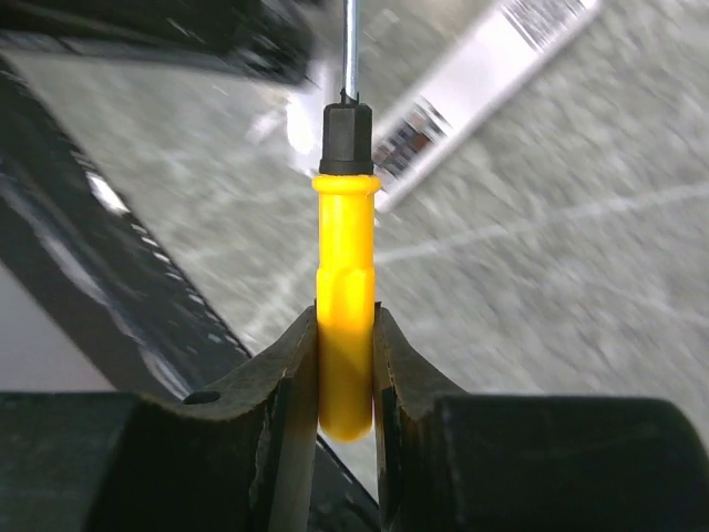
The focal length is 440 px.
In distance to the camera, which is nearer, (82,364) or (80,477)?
(80,477)

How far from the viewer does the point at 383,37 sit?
0.790ft

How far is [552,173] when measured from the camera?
248 mm

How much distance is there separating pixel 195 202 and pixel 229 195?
0.026 metres

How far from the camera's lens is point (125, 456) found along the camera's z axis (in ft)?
0.120

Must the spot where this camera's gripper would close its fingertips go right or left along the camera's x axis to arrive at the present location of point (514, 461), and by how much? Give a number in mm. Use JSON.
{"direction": "right", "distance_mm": 16}

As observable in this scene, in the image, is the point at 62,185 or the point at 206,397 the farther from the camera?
the point at 62,185

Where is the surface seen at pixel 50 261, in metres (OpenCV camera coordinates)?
(-0.233, -0.002, 0.322)

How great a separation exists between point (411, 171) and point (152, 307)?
0.709 feet

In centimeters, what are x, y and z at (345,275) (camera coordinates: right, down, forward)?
(-0.5, 0.3, 12.1)

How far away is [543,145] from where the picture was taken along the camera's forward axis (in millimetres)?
244

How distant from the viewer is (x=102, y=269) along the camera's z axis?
318 millimetres

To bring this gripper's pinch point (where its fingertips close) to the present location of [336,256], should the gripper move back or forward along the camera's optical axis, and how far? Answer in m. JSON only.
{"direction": "back", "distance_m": 0.028}

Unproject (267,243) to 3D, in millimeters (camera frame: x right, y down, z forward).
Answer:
(-63, -14, 291)

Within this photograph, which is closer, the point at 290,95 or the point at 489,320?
the point at 290,95

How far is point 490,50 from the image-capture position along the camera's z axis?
0.216 metres

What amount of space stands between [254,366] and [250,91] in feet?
0.707

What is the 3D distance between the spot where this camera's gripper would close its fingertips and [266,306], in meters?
0.169

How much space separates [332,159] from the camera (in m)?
0.114

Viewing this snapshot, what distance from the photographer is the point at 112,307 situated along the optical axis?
0.325 m

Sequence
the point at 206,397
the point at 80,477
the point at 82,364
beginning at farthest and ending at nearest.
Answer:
the point at 82,364, the point at 206,397, the point at 80,477

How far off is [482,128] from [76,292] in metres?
0.311

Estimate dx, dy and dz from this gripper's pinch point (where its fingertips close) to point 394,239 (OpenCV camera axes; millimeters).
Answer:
(26, -33, 126)

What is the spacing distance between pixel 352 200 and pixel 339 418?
63 mm

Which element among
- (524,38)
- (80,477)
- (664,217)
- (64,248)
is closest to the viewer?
(80,477)

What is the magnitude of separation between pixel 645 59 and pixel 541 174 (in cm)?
7.5

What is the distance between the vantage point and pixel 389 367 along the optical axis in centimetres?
9.5
